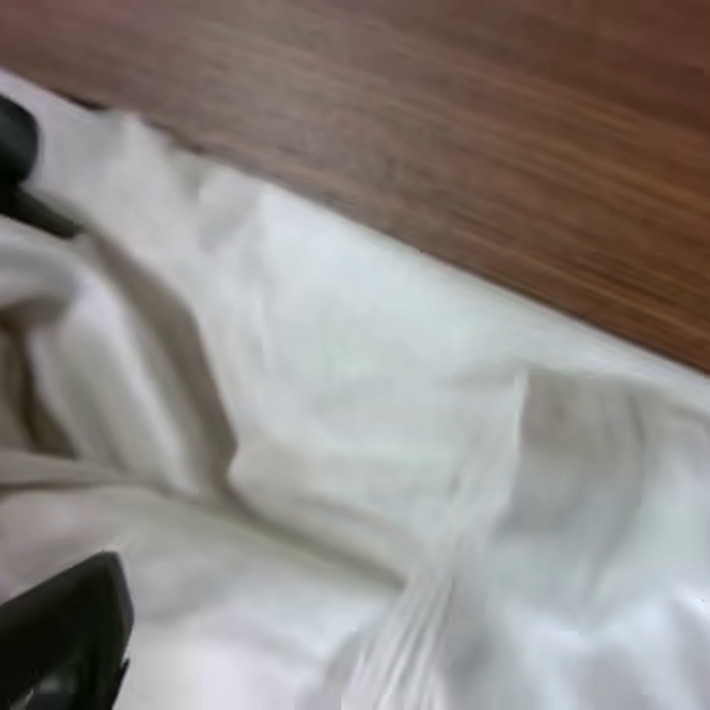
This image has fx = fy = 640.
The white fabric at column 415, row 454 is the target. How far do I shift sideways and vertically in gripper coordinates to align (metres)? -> 0.008 meters to the left; 0.024 meters down
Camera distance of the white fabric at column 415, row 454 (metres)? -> 0.169 meters
